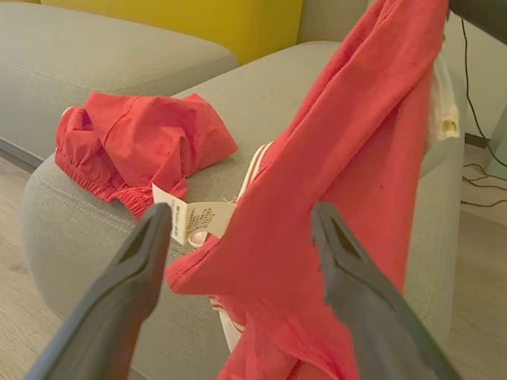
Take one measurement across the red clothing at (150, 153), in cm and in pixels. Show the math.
Real span ≈ 15.0 cm
Opposite edges: (95, 93), (185, 192)
Span in pixels = sqrt((185 - 95)^2 + (192 - 93)^2) = 134 px
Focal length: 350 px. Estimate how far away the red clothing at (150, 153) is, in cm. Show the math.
Distance from the camera = focal length * real span / span in pixels = 350 * 15.0 / 134 = 39.2 cm
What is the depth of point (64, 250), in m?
0.44
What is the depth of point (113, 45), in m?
0.92
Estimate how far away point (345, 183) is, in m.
0.17
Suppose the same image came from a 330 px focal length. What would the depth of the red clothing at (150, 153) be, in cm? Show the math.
Distance from the camera = focal length * real span / span in pixels = 330 * 15.0 / 134 = 36.9 cm
